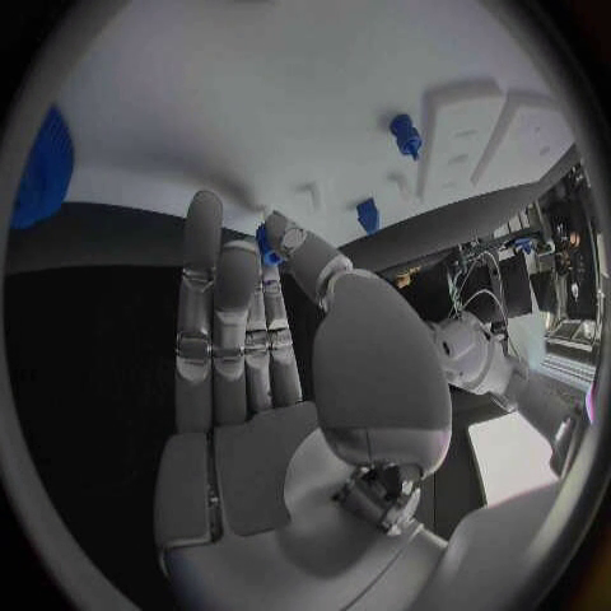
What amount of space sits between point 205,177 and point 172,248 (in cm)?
9.8

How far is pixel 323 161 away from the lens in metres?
0.094

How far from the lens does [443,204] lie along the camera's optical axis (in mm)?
164

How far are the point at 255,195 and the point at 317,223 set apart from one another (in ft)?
0.264

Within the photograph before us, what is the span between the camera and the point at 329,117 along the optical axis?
65 mm

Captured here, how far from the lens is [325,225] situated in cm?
18.3

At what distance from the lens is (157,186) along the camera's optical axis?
0.070m

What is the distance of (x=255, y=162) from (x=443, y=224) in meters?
0.338

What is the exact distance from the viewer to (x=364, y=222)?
14.8 centimetres

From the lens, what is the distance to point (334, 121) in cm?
6.7

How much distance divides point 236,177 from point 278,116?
41 mm

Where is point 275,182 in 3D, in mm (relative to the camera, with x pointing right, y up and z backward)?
(-17, 66, -104)

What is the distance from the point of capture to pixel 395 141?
80 millimetres

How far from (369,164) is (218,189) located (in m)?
0.103

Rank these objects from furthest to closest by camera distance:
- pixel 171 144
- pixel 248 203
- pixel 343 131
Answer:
pixel 248 203 > pixel 343 131 > pixel 171 144

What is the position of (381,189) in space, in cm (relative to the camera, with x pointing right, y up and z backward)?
(7.1, 8.3, -13.0)

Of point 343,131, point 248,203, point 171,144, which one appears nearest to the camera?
point 171,144

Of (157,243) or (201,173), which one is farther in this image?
(157,243)

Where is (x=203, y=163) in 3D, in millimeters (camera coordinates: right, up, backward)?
(-52, 61, -72)

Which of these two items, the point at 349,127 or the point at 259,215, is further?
the point at 259,215

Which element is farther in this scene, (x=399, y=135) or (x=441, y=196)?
(x=441, y=196)

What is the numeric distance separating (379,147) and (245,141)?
0.267 feet

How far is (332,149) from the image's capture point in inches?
3.37
